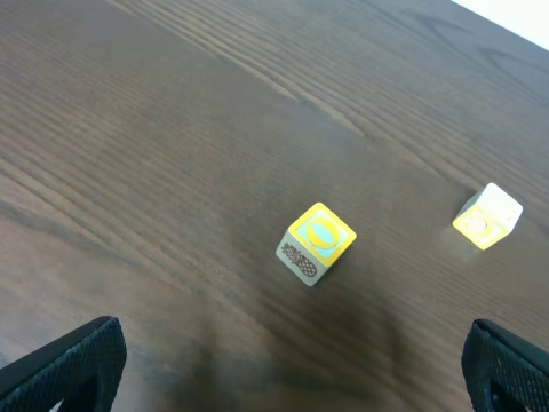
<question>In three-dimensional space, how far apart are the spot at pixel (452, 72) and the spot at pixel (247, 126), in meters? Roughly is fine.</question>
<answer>approx. 0.25 m</answer>
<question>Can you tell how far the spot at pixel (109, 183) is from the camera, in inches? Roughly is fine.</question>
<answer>approx. 9 in</answer>
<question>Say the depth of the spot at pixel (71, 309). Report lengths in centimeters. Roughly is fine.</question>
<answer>approx. 18 cm</answer>
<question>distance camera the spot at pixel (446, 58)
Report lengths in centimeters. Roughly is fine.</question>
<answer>approx. 40 cm</answer>
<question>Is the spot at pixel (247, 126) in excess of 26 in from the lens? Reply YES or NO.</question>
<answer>NO</answer>
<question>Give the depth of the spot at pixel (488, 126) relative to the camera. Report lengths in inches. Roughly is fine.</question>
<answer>approx. 14 in</answer>
